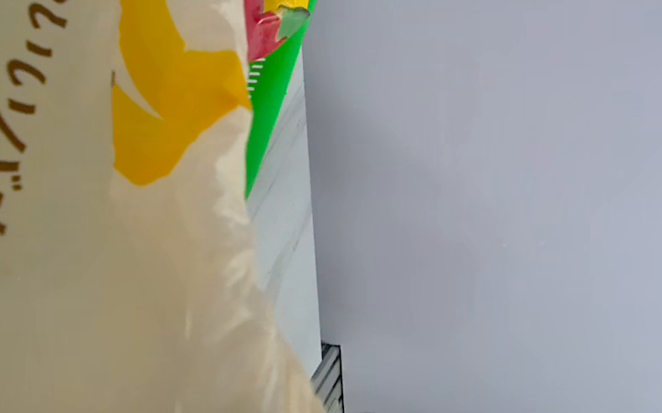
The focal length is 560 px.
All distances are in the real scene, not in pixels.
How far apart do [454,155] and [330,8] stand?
248 millimetres

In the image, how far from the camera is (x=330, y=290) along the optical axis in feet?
2.80

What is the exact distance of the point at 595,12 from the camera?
683 millimetres

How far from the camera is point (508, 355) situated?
79.9cm

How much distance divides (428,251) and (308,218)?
0.560ft

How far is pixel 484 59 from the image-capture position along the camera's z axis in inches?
28.56

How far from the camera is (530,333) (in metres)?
0.79

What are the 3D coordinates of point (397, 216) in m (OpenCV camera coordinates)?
(0.086, 0.009, 0.800)

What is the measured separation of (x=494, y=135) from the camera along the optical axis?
742 mm

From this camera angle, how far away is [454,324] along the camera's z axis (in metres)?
0.81

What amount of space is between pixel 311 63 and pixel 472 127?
0.23 metres

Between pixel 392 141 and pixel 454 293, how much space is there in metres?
0.21

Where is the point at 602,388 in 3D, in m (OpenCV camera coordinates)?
(0.329, 0.206, 0.774)

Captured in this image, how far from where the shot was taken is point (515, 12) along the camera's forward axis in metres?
0.70

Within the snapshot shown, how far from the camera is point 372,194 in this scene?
0.80 metres

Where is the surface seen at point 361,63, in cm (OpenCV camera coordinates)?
(3.7, -18.4, 76.7)
